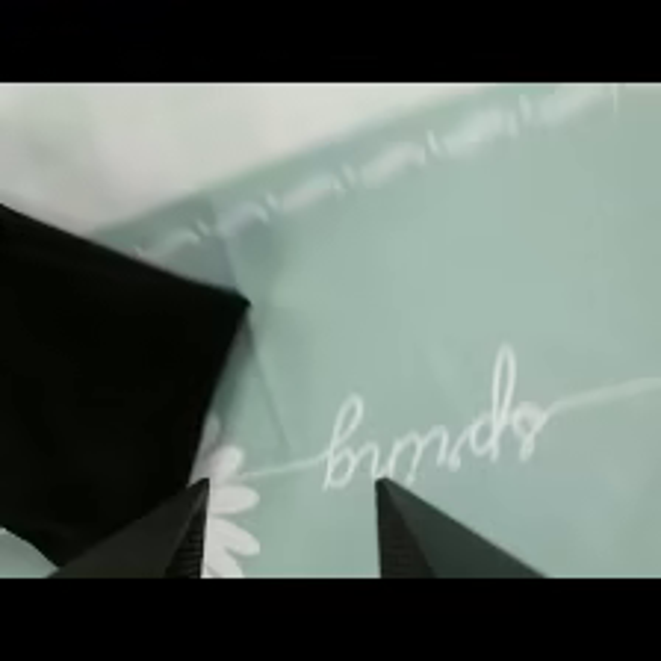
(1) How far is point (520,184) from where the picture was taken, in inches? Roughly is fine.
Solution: approx. 11 in
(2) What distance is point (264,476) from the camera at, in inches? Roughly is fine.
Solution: approx. 13 in
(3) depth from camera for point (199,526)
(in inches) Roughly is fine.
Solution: approx. 7 in
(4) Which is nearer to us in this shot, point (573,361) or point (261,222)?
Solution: point (573,361)
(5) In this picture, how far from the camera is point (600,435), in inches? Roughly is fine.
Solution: approx. 11 in
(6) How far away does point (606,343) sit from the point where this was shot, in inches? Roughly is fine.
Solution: approx. 10 in
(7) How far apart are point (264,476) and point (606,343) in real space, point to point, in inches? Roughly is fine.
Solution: approx. 7 in
